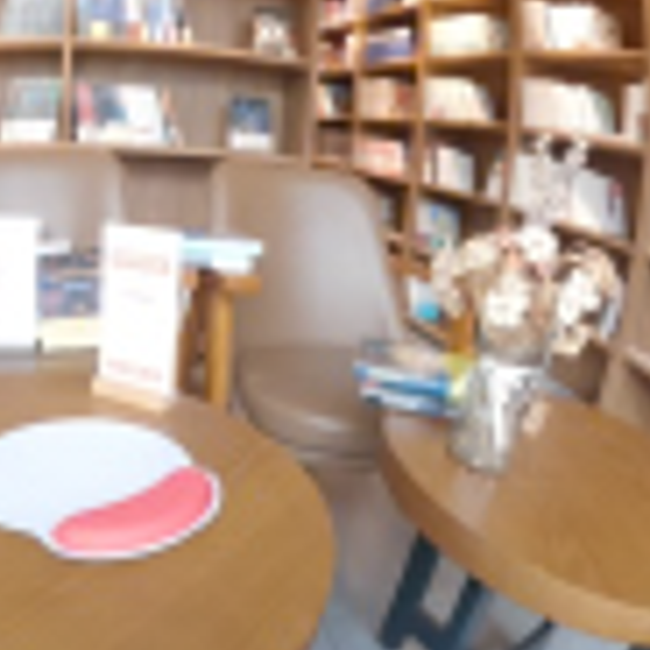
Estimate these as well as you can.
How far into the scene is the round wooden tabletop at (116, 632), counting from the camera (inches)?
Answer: 14.9
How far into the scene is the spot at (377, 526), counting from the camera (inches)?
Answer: 62.1
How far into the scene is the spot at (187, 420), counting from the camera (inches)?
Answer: 28.6
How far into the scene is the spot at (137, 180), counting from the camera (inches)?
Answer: 94.1
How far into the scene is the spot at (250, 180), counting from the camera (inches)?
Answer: 57.1
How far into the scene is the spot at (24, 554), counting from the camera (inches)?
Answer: 17.0
